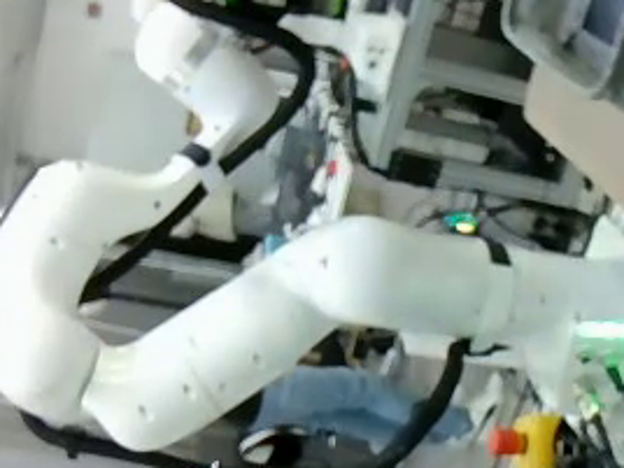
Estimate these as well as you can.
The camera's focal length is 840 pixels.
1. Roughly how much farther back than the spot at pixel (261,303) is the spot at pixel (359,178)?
about 1.76 metres
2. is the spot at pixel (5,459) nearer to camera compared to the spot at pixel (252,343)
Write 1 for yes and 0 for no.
0
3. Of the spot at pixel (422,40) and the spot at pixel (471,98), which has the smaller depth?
the spot at pixel (422,40)
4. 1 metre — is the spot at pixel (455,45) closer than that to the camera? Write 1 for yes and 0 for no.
0
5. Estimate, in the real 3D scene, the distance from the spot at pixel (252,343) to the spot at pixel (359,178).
about 1.80 metres
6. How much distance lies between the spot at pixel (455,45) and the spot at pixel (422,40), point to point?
about 0.27 metres
